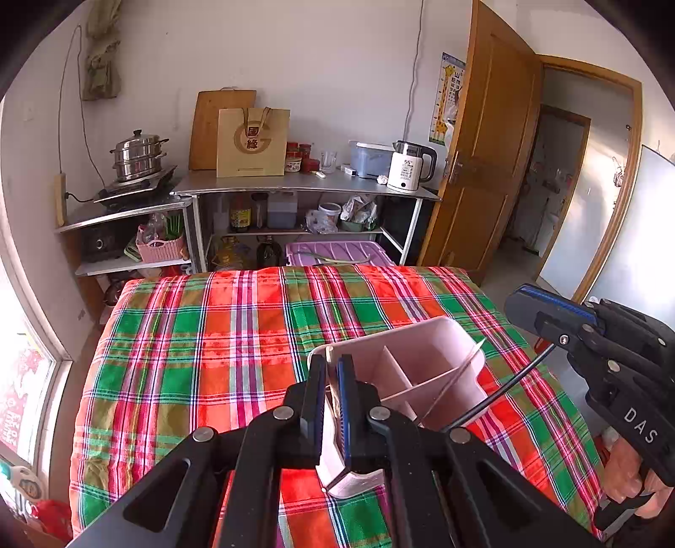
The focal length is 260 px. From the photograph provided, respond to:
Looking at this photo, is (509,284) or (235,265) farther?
(509,284)

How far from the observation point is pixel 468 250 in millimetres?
1540

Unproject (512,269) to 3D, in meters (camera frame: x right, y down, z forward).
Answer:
(2.005, -0.292, 2.409)

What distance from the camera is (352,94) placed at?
3.648ft

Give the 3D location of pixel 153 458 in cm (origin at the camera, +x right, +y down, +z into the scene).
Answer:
(-19.8, 17.9, 18.9)

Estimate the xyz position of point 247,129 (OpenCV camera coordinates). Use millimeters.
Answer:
(-370, -701, 891)

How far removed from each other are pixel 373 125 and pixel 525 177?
251.1 centimetres

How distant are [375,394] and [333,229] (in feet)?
4.440

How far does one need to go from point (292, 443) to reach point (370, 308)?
15.13 inches

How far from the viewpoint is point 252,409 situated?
270 millimetres

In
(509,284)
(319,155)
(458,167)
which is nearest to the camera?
(458,167)

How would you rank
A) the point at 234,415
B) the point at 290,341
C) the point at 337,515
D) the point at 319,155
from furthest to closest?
the point at 319,155 → the point at 290,341 → the point at 234,415 → the point at 337,515

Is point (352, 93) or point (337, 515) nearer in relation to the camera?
point (337, 515)

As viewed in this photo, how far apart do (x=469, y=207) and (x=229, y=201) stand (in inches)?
51.89

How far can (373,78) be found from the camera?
1067 mm

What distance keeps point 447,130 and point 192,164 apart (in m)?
1.568

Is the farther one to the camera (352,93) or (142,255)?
(352,93)

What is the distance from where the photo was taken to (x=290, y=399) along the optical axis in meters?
0.090

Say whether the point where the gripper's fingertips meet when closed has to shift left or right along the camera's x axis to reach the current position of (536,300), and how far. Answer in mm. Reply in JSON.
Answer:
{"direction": "right", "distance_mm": 100}

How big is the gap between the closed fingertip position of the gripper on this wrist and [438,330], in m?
0.146

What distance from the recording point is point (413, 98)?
1.185 metres

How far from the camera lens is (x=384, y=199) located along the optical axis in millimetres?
1523

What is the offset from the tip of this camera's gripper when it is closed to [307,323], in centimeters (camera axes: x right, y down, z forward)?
(-4.2, 0.9, 26.9)

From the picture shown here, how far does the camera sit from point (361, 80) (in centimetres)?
106.5

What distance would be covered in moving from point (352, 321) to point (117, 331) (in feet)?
1.289

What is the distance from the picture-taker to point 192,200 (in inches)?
33.73

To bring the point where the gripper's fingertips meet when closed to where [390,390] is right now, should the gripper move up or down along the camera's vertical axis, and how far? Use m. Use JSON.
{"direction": "down", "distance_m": 0.050}
